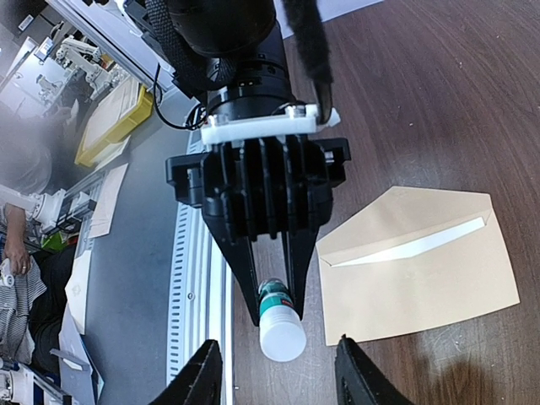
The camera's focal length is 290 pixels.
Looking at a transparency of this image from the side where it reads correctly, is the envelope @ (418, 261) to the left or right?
right
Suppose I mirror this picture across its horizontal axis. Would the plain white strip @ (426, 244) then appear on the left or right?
right
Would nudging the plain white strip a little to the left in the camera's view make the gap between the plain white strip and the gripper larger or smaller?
smaller
